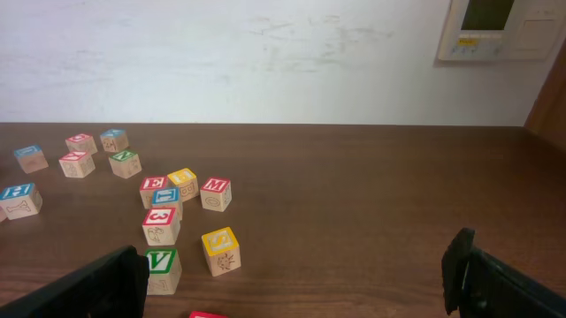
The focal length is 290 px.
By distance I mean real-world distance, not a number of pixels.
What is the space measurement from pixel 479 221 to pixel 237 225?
30.9cm

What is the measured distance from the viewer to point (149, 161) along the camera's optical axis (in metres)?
0.48

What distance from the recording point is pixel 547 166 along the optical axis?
0.49 m

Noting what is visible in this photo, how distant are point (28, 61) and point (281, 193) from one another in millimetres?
562

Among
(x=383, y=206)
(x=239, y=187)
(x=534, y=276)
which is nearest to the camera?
(x=534, y=276)

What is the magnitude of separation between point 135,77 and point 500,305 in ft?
2.10

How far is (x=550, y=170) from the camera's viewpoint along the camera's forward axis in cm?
48.1

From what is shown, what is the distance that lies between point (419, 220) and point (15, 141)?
0.71m

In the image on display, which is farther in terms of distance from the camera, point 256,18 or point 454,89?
point 454,89

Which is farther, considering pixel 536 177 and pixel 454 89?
pixel 454 89

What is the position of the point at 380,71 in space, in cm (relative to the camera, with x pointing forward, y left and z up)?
(57.8, -20.2, 17.4)

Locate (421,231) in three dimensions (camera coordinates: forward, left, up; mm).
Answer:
(347, -171, -90)

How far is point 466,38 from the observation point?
539 millimetres

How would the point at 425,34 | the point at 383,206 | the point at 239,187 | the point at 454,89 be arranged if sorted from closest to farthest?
the point at 383,206
the point at 239,187
the point at 425,34
the point at 454,89

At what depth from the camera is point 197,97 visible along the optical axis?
1.955 ft

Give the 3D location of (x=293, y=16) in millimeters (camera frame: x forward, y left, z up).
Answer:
(523, -23, 260)

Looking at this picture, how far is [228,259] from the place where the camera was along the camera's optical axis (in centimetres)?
28.4

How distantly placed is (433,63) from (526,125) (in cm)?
28.1

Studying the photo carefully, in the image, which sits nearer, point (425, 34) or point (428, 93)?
point (425, 34)

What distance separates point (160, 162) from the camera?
0.48m

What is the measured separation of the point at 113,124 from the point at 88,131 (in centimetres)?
4.8

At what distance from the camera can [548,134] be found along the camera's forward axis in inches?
23.24

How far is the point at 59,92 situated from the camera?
0.58 meters
